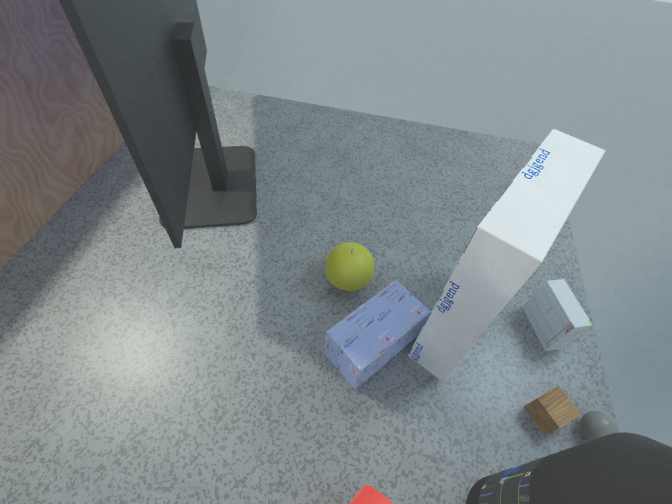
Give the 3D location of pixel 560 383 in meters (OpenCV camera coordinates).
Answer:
(0.316, 0.185, 0.522)

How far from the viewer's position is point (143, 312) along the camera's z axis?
0.552 metres

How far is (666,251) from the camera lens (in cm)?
159.2

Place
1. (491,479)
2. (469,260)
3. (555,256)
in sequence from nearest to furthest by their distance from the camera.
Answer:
(469,260), (491,479), (555,256)

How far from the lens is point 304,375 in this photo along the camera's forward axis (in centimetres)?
50.8

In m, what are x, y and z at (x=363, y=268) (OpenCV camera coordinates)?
(0.040, 0.024, 0.548)

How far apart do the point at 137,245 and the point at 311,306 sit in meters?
0.316

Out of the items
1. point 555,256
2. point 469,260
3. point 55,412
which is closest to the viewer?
point 469,260

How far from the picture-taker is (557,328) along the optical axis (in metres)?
0.520

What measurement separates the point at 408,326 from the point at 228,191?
42.6 centimetres

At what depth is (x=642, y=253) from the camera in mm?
1578

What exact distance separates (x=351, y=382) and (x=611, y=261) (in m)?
1.541

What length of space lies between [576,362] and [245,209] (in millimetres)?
585

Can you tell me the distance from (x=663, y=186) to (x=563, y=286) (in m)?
1.915

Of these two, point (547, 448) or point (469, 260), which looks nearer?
point (469, 260)

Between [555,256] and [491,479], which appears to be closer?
[491,479]

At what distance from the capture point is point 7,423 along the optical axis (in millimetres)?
452

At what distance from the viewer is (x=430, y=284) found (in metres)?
0.612

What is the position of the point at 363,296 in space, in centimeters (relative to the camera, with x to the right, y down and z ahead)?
(4.3, 7.0, 59.1)

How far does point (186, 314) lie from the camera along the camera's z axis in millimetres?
553

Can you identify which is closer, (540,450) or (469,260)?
(469,260)

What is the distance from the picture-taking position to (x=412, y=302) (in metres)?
0.506

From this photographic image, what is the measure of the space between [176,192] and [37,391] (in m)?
0.314
